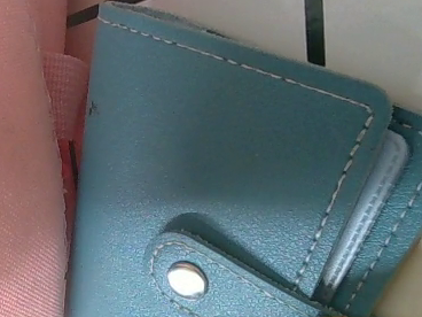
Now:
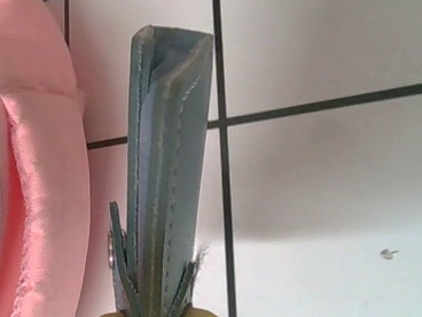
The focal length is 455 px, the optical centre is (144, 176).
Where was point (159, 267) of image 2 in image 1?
moved
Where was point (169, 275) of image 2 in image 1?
moved
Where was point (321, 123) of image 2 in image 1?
out of view
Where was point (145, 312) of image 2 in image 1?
moved
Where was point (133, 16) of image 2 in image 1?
out of view
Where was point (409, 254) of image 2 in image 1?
out of view
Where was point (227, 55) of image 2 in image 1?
out of view
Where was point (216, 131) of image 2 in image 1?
out of view
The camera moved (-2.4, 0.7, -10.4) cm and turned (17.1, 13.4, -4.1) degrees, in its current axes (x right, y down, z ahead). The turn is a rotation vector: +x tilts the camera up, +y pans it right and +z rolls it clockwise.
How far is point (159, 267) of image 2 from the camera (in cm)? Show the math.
Match in image 1: it moved, so can't triangulate
Depth ~ 7.6 cm
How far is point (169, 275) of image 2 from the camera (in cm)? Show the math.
Match in image 1: it moved, so can't triangulate
Depth ~ 7.8 cm
